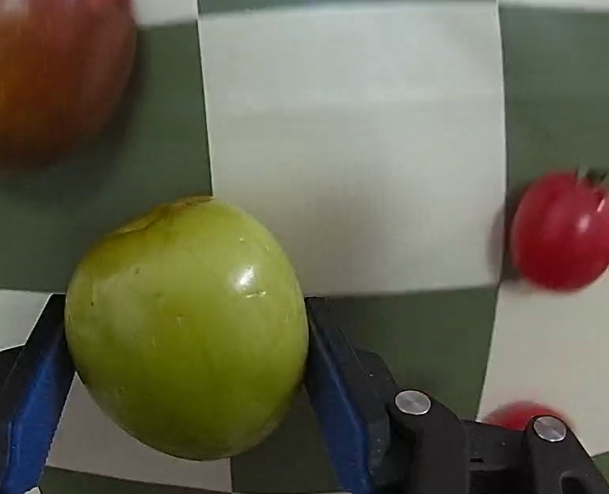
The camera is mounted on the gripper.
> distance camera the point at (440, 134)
12.4 cm
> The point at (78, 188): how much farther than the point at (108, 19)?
4.5 cm
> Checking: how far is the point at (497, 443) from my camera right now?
7.7 cm
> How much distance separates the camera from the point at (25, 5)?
6.9 cm
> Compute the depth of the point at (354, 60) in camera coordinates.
11.9 cm
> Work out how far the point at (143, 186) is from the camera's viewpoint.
12.8 cm
